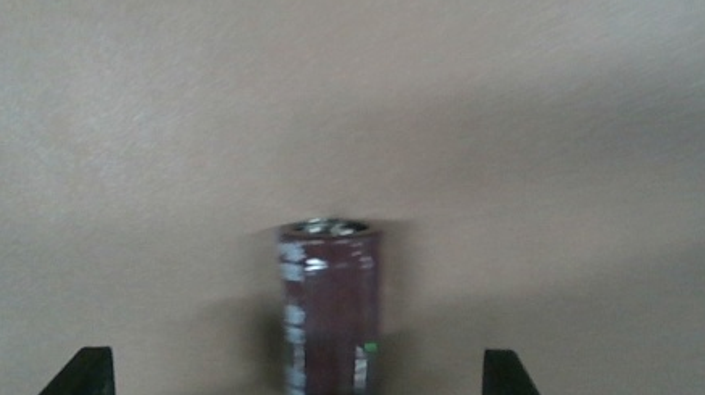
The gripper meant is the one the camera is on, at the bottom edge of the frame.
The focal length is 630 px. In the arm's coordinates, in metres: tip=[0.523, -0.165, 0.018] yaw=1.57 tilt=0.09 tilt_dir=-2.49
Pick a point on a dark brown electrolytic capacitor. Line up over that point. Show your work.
Dark brown electrolytic capacitor: pixel (333, 342)
Going straight down, the gripper lands at: (298, 383)
Offset right in the picture ~ 0.009 m
Offset up in the picture ~ 0.011 m
Picture right, in the arm's axes = (cos(yaw), sin(yaw)) = (cos(1.57), sin(1.57)) = (0.001, 1.000)
Picture up, in the arm's axes = (-sin(yaw), cos(yaw)) = (-1.000, 0.001)
Move = offset right * picture right + offset up * picture up = 0.009 * (0.001, 1.000) + 0.011 * (-1.000, 0.001) = (-0.011, 0.009) m
New position = tip + move = (0.523, -0.165) + (-0.011, 0.009) = (0.512, -0.156) m
Length of the move = sqrt((-0.011)**2 + 0.009**2) = 0.014 m
Lined up to begin with (within 0.02 m)? 0.014 < 0.02, so yes
